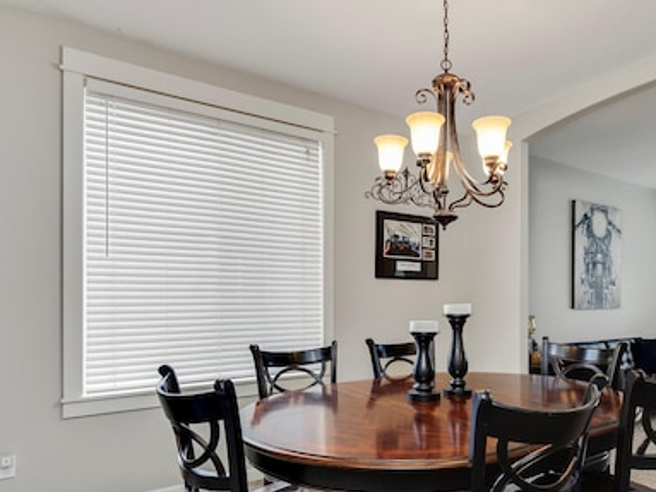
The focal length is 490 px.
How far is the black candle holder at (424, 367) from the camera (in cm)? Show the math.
Endpoints: (424, 325), (423, 401)
True size ≈ 32.0 cm
Size in pixels = √((424 − 423)² + (401 − 325)²) = 76 px
Depth = focal length × true size ÷ size in pixels = 490 × 32.0 ÷ 76 = 206.3 cm
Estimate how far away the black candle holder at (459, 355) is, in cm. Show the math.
Endpoints: (458, 314), (458, 397)
True size ≈ 35.9 cm
Size in pixels = 397 − 314 = 83 px
Depth = focal length × true size ÷ size in pixels = 490 × 35.9 ÷ 83 = 211.9 cm
